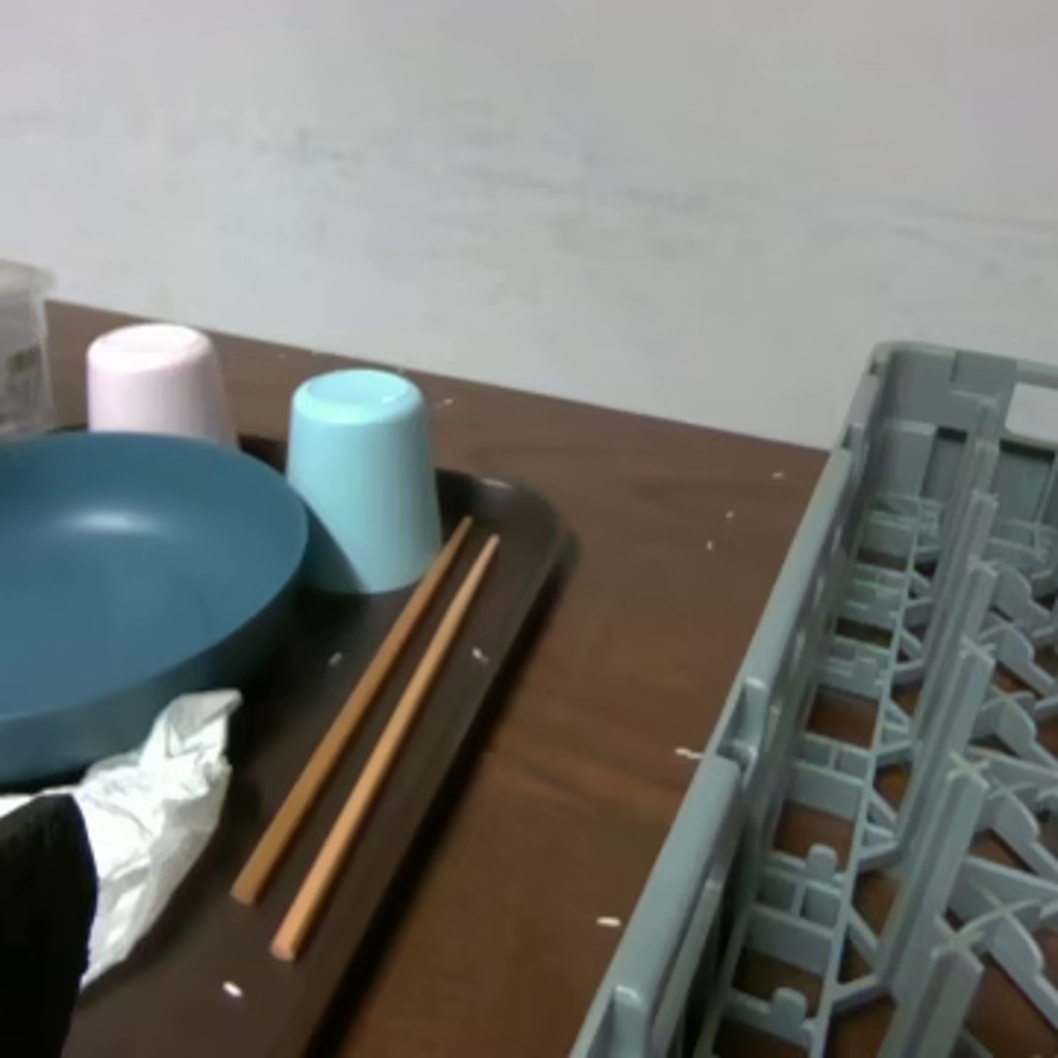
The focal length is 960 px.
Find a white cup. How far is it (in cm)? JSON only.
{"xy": [154, 362], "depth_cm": 44.0}
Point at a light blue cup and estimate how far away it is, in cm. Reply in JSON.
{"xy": [362, 471], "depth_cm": 40.7}
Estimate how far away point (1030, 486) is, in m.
0.491
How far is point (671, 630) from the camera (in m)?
0.430
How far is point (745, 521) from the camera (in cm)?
52.1
